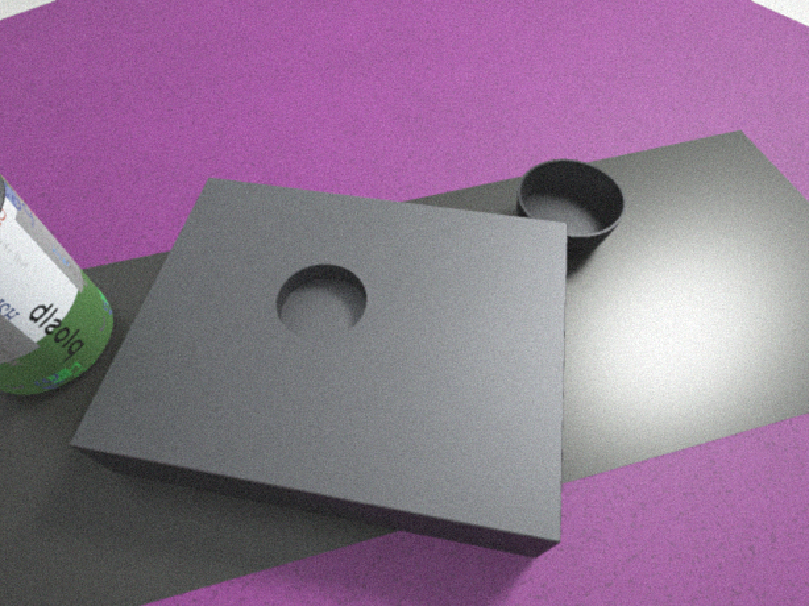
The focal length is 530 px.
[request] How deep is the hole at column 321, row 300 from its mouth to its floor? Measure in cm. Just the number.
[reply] 1.3
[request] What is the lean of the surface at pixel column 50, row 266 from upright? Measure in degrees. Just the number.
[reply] 0
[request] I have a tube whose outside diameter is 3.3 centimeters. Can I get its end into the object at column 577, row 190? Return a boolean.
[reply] true
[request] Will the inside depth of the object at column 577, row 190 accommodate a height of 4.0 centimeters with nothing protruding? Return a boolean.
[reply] false
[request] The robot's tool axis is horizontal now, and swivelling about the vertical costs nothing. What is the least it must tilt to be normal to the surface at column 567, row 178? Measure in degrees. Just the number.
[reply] 11
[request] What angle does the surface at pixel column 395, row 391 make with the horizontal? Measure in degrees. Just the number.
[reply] 0
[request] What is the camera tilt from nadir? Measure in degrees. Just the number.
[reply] 33
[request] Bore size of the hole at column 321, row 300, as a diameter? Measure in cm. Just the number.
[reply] 4.6
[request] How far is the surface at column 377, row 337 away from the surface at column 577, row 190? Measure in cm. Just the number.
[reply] 19.0
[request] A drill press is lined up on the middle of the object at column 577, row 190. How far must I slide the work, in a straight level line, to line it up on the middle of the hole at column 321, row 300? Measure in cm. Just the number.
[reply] 17.0
